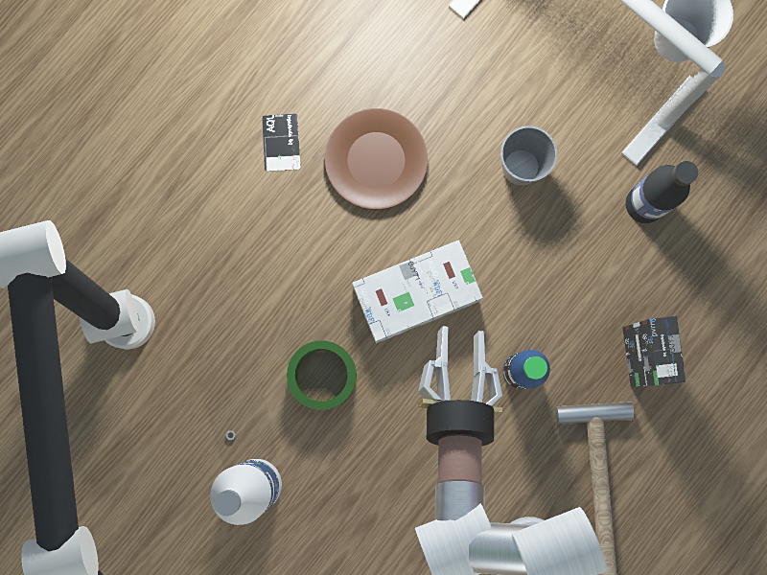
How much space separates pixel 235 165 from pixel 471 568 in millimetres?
735

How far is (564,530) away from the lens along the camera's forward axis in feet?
3.943

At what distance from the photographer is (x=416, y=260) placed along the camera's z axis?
1.602 metres

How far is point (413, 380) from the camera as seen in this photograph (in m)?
1.644

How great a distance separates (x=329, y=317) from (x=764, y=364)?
2.138ft

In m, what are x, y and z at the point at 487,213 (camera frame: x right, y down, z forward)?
(0.157, -0.112, 1.670)

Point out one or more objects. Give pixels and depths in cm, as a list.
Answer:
- box (654, 352): 148.1 cm
- cup (527, 155): 167.5 cm

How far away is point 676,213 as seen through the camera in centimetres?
167.0

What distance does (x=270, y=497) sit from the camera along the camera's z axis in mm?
1479

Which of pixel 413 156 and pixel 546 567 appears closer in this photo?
pixel 546 567

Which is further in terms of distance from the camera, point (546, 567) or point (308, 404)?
point (308, 404)

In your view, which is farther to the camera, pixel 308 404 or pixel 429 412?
pixel 308 404

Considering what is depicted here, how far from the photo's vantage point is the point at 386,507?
1625 millimetres

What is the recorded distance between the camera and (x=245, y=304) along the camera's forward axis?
1657 mm

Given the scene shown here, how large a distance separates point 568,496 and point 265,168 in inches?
26.25

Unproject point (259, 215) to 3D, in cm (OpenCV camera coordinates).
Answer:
(-18.7, -10.9, 167.0)

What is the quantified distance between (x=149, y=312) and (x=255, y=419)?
0.221 m

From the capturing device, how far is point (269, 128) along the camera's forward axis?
1683 millimetres
